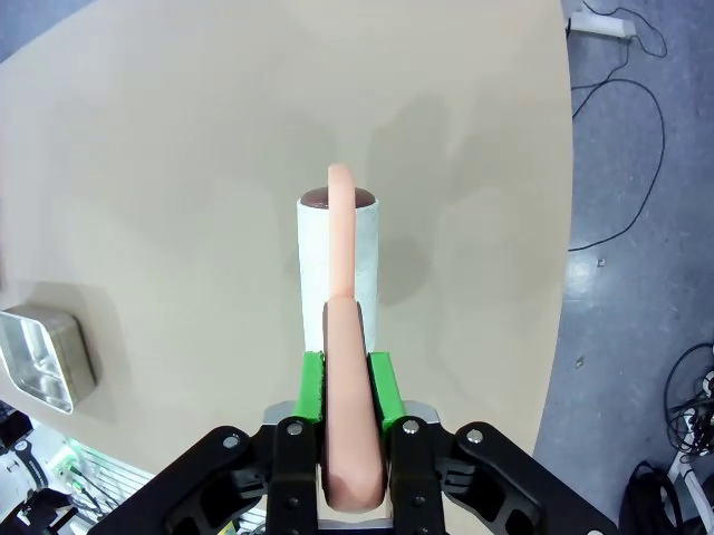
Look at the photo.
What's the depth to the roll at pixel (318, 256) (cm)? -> The camera is 20.0 cm from the roll at pixel (318, 256).
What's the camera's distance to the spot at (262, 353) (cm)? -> It's 36.0 cm away.
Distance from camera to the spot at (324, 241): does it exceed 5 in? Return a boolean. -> True
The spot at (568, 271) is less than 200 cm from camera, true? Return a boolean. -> True
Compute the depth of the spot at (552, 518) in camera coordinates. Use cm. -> Close to 7.0 cm.
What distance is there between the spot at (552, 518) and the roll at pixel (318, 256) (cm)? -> Somewhere around 15.7 cm.
